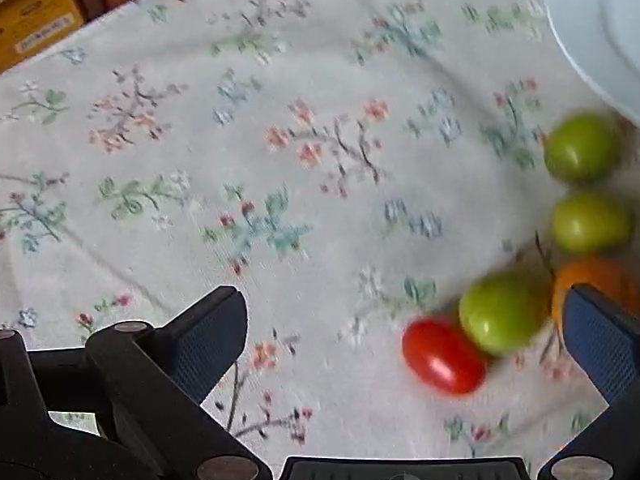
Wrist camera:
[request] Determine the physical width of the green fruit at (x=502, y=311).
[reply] ~2.8 centimetres.
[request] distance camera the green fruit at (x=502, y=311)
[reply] ~18.2 centimetres.
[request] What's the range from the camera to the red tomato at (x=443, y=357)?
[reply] ~18.3 centimetres.
